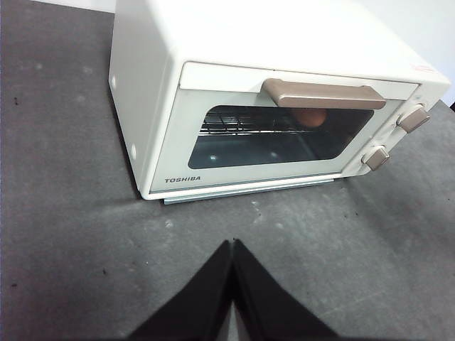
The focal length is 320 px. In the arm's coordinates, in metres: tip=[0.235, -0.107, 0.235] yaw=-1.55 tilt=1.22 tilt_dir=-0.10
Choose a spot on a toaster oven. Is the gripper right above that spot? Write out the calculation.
Toaster oven: pixel (240, 96)
Where the gripper would land: below the picture
Offset right in the picture: about 0.017 m
Offset up in the picture: about 0.180 m
Picture right, in the arm's axes = (cos(yaw), sin(yaw)) = (cos(-1.55), sin(-1.55)) = (0.021, -1.000)
Picture up, in the arm's axes = (-sin(yaw), cos(yaw)) = (1.000, 0.021)
Move = offset right * picture right + offset up * picture up = 0.017 * (0.021, -1.000) + 0.180 * (1.000, 0.021) = (0.180, -0.013) m
Goal = tip + move = (0.235, -0.107) + (0.180, -0.013) = (0.415, -0.120) m
Distance to move = sqrt(0.180^2 + (-0.013)^2) = 0.180 m
Lined up (within 0.02 m)? 0.180 >= 0.02, so no
